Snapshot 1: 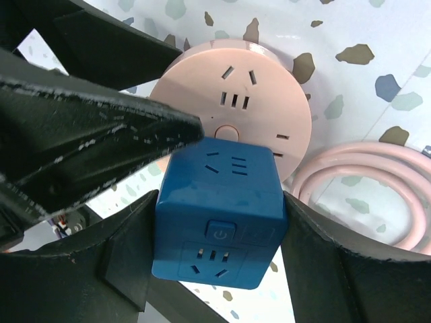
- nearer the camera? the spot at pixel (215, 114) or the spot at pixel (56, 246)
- The spot at pixel (56, 246)
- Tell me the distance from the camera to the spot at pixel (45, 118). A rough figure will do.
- Approx. 98 millimeters
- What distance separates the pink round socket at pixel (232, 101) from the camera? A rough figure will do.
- Approx. 147 millimeters
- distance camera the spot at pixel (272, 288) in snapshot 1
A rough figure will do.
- Approx. 276 millimeters
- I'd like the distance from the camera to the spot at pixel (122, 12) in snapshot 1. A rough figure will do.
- Approx. 223 millimeters
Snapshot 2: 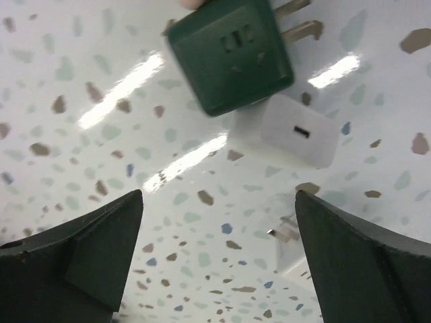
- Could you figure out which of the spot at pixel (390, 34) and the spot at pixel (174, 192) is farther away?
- The spot at pixel (174, 192)
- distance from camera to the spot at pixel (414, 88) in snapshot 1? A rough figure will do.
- Approx. 143 millimeters
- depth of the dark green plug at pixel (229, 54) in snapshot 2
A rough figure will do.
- Approx. 138 millimeters
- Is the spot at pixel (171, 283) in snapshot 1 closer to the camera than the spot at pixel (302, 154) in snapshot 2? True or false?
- False
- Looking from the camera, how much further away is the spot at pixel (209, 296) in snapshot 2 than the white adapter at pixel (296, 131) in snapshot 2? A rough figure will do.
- Approx. 198 millimeters
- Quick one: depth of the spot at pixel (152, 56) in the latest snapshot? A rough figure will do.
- Approx. 202 millimeters
